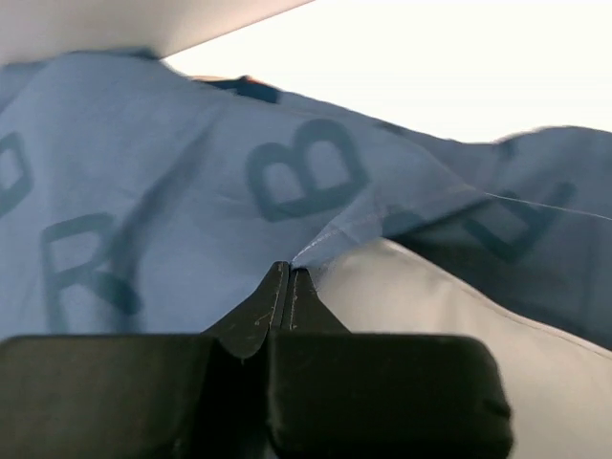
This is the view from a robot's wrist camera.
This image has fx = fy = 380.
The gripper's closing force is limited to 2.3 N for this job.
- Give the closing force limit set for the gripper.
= 2.3 N
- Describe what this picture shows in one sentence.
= A dark gripper is at a piece of blue fabric printed with large letters, with pale surfaces around it.
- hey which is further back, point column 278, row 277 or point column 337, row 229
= point column 337, row 229
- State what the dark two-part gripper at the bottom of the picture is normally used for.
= It is used to grasp and hold objects.
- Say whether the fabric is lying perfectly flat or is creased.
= The fabric is creased, with visible folds.
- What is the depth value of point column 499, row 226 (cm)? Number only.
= 20.8
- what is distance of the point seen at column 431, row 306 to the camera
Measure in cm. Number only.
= 16.5
